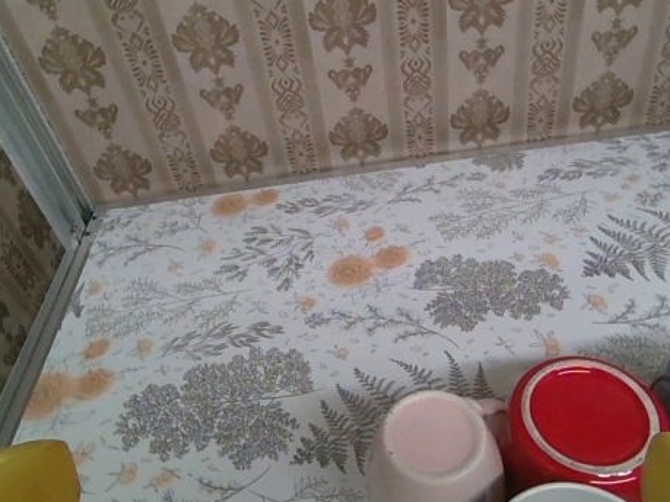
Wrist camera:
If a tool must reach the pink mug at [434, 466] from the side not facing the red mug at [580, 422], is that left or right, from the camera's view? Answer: Left.
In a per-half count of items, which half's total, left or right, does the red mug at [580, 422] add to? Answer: Right.
